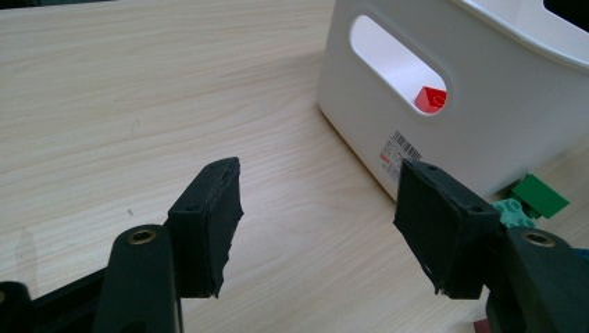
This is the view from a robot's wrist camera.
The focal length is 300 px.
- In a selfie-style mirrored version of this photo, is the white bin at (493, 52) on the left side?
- Yes
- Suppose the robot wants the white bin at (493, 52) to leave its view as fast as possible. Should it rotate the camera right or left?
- Left
